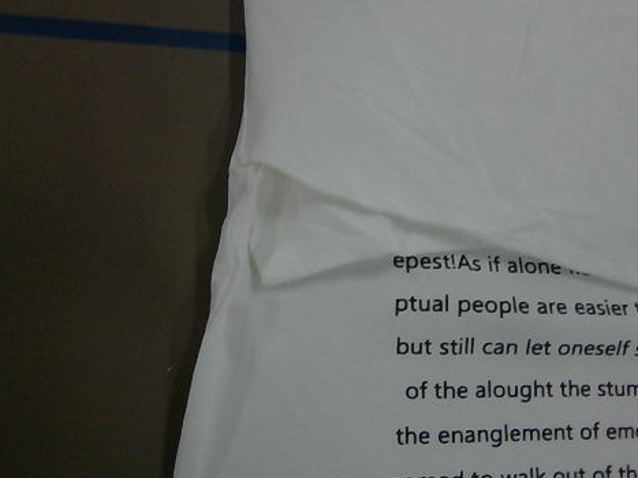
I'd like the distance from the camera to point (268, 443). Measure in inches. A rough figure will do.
About 12 inches.
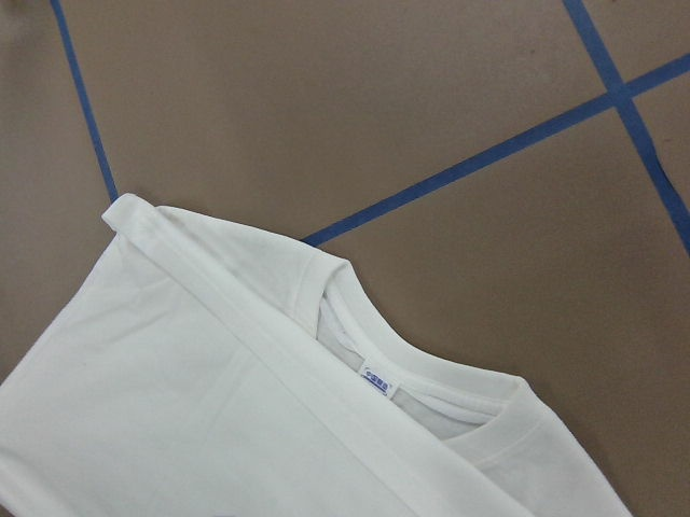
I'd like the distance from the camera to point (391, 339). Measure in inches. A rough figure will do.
About 14 inches.
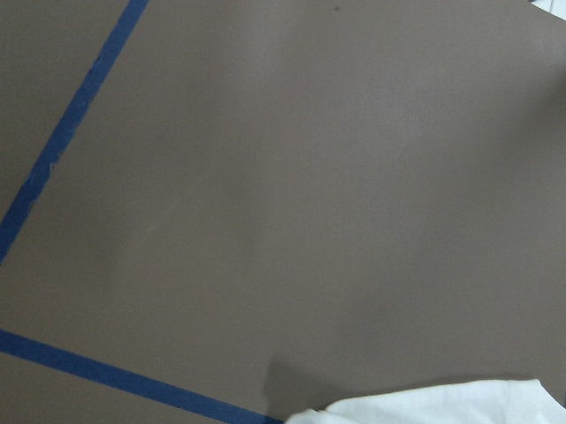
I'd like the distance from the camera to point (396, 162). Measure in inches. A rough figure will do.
About 12 inches.
